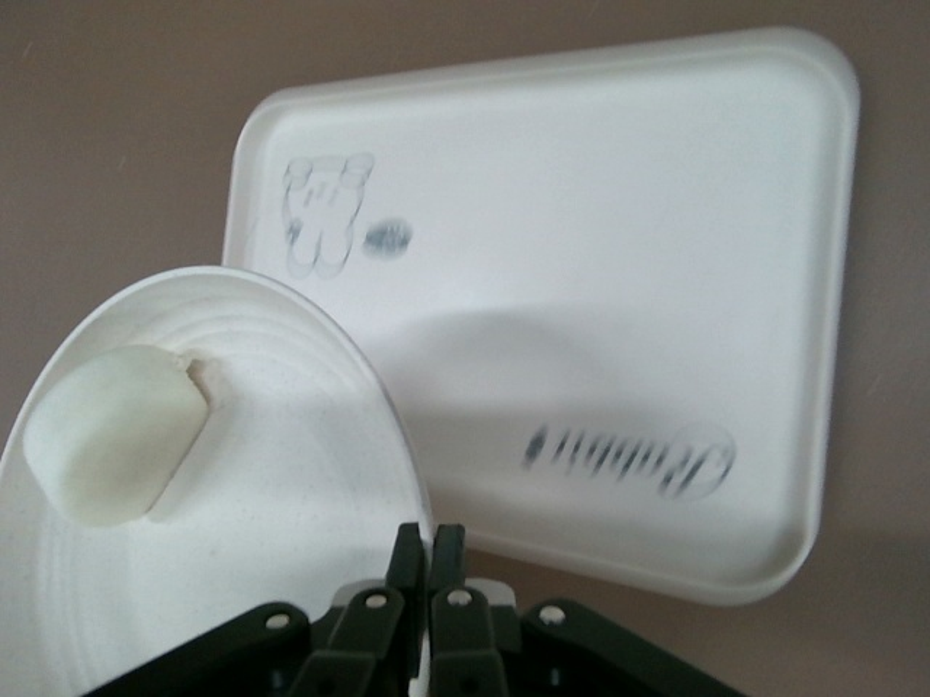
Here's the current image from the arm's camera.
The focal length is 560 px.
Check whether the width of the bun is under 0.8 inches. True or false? False.
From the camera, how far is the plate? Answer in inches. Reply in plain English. The plate sits 8 inches from the camera.
